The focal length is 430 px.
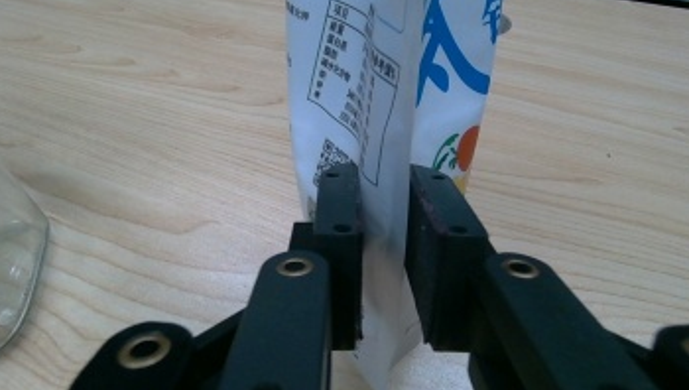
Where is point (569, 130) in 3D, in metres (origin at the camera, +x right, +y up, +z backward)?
(0.127, 0.036, -0.238)

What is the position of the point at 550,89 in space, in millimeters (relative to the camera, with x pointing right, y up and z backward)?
(129, 66, -265)

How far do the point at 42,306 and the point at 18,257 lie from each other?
3.1 cm

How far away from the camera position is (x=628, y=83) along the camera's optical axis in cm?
26.9

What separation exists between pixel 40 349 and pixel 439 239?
16.1 cm

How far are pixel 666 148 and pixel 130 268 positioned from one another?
0.897ft

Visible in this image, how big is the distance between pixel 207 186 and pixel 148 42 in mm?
163

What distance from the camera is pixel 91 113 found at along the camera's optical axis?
25.4cm

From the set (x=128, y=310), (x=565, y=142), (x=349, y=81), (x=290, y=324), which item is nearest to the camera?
(x=290, y=324)

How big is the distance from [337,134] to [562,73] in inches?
8.42

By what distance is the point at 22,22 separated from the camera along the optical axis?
0.334 m

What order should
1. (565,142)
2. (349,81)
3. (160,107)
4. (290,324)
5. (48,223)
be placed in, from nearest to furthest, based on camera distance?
1. (290,324)
2. (349,81)
3. (48,223)
4. (565,142)
5. (160,107)

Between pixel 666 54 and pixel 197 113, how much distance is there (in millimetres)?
316

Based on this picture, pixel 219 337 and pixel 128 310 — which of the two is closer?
pixel 219 337

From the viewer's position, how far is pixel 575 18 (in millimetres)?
328

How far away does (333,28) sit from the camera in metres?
0.112

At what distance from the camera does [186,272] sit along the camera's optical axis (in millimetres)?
180

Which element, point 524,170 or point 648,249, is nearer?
point 648,249

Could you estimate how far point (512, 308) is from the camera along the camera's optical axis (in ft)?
0.202

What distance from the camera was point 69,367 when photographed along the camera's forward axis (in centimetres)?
15.4

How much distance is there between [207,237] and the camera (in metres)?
0.192

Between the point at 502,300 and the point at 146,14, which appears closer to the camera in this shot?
the point at 502,300

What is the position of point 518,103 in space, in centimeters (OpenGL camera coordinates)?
(10.5, 5.5, -25.5)
